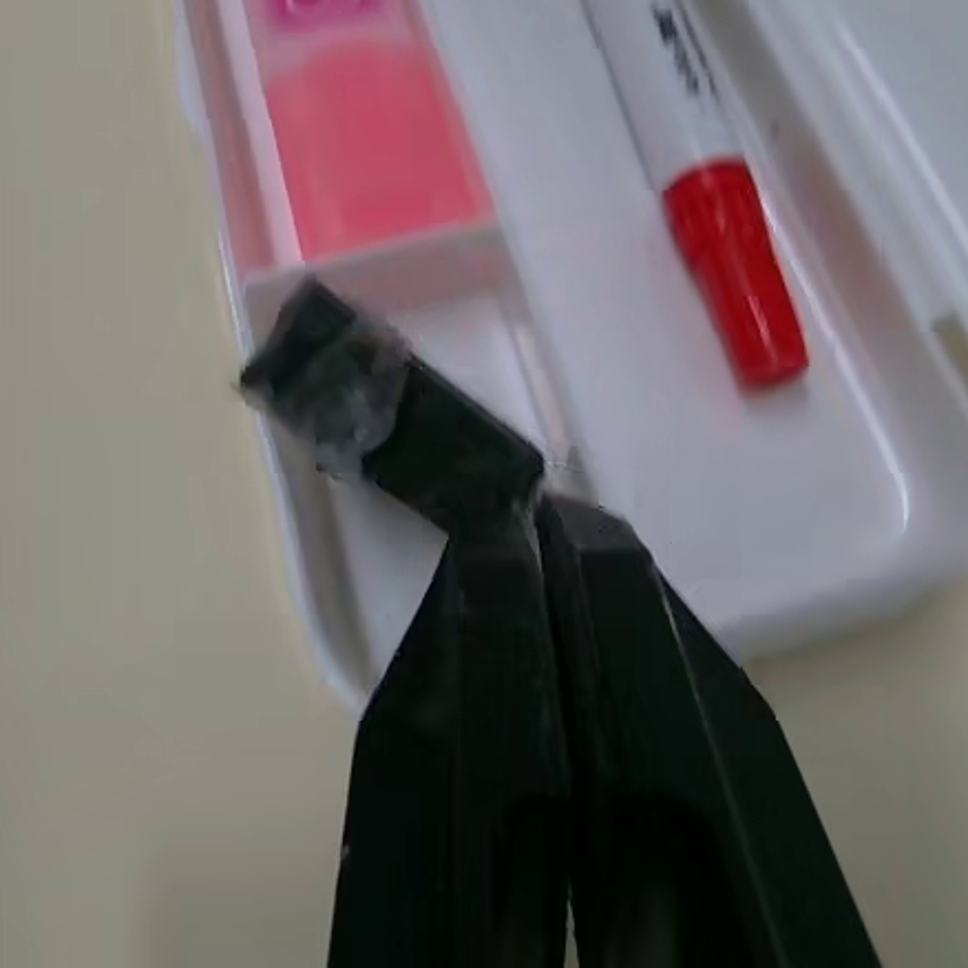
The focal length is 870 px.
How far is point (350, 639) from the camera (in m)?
0.113
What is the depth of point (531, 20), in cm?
14.9
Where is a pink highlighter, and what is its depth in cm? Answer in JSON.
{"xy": [361, 149], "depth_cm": 12.5}
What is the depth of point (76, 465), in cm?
12.4
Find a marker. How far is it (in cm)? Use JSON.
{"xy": [690, 151], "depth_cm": 12.6}
